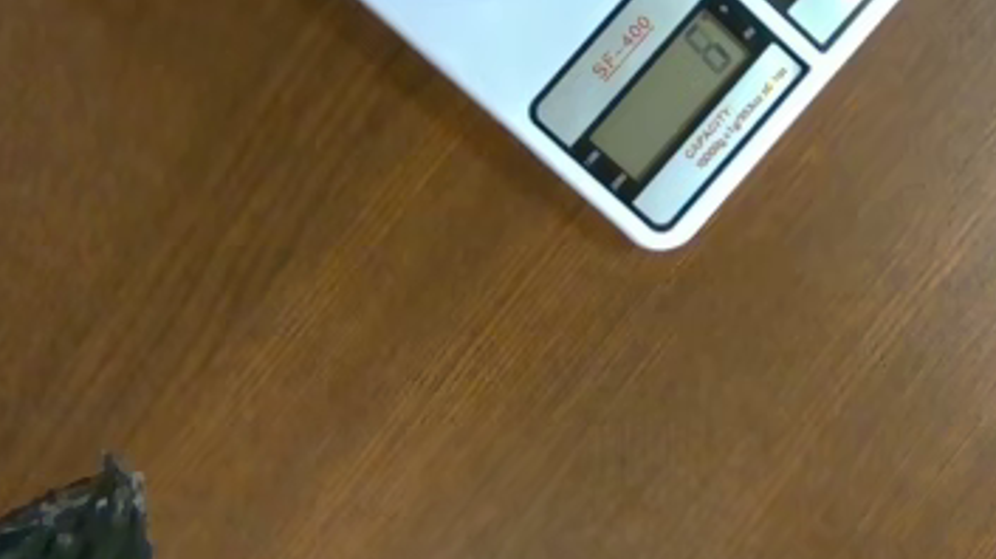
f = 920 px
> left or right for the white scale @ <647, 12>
right
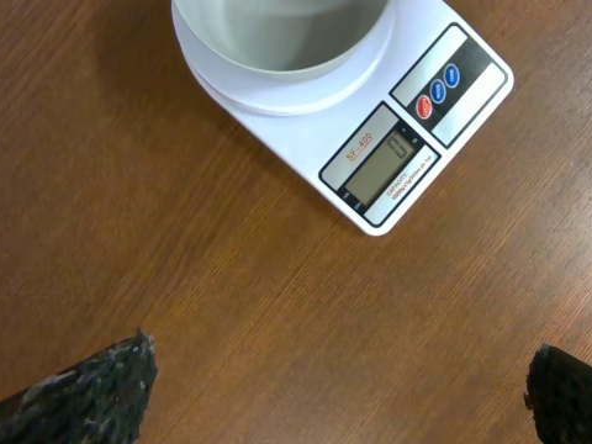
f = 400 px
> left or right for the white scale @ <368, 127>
right
